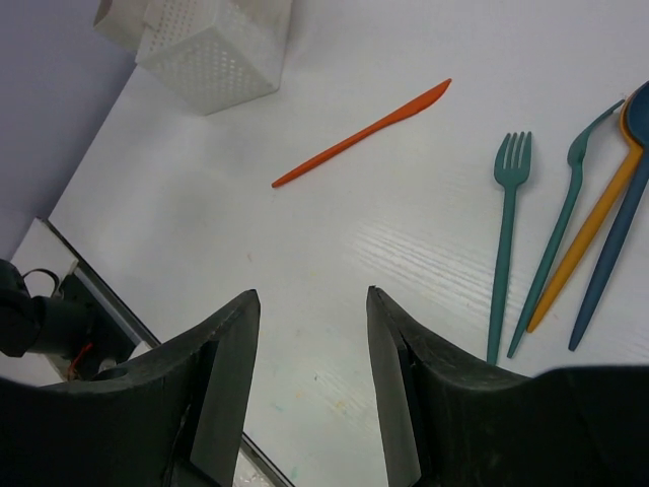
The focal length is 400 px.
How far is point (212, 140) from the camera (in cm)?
47.8
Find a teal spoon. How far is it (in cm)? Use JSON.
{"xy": [578, 149], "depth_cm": 25.4}
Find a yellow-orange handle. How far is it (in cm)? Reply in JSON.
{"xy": [623, 177], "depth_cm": 24.1}
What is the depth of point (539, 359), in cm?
24.2
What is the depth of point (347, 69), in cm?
40.1
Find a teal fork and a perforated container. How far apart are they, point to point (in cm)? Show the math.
Teal fork: pixel (512, 164), depth: about 27.5 cm
Perforated container: pixel (215, 51), depth: about 40.0 cm
Offset across the image: about 27.8 cm
Depth offset = 40.0 - 27.5 = 12.5 cm
Distance = sqrt(offset across the image^2 + depth offset^2) = sqrt(27.8^2 + 12.5^2) = 30.5 cm
